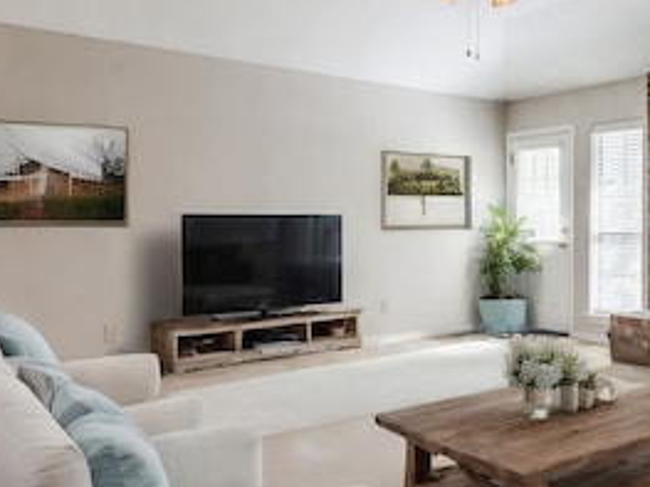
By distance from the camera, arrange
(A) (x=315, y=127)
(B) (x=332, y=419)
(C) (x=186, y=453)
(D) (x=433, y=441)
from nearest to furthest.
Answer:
(C) (x=186, y=453)
(D) (x=433, y=441)
(B) (x=332, y=419)
(A) (x=315, y=127)

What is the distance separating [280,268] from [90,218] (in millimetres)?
1487

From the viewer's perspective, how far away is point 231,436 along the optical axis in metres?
2.43

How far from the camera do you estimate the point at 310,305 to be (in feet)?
21.6

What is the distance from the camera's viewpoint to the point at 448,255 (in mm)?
7590

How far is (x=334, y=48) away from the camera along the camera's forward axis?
6.43 meters

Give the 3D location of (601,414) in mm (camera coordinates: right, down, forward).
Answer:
(1222, 754, 3045)

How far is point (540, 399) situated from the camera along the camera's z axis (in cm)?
302

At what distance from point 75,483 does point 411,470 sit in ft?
6.09

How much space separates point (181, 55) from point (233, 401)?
9.40 feet

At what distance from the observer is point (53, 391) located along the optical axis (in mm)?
2177

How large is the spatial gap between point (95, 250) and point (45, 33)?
1612 millimetres

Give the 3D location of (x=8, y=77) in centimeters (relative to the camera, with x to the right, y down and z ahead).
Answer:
(-213, -117, 569)

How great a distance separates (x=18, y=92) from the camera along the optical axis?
5.73 m

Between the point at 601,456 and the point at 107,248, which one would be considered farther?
the point at 107,248

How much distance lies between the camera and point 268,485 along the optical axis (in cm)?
358

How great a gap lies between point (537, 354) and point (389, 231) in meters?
4.23

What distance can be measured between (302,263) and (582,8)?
318cm

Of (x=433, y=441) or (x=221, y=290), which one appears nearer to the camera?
(x=433, y=441)

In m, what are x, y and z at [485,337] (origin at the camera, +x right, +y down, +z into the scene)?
(1.67, 0.96, 7.31)

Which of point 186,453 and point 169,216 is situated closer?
point 186,453

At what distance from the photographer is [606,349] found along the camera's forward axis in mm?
6526

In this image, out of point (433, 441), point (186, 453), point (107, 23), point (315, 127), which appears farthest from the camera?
point (315, 127)
